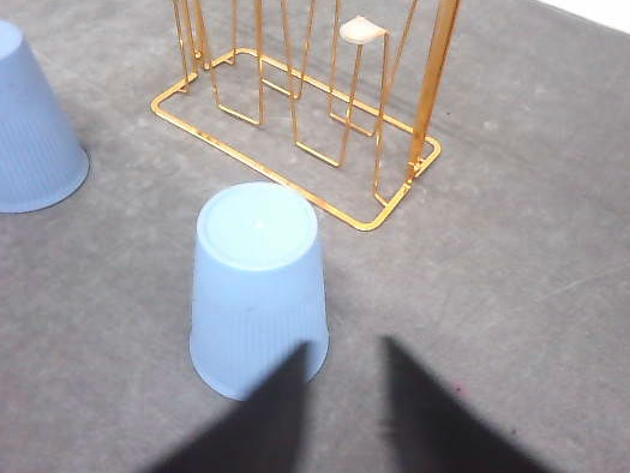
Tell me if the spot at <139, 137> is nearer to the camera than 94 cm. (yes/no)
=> yes
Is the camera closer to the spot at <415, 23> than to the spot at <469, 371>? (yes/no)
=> no
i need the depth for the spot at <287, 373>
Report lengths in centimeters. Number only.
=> 10.8
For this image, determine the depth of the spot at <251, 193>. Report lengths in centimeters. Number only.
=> 26.7
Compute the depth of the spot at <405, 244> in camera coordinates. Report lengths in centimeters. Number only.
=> 39.5
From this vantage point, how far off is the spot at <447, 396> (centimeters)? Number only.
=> 9.7
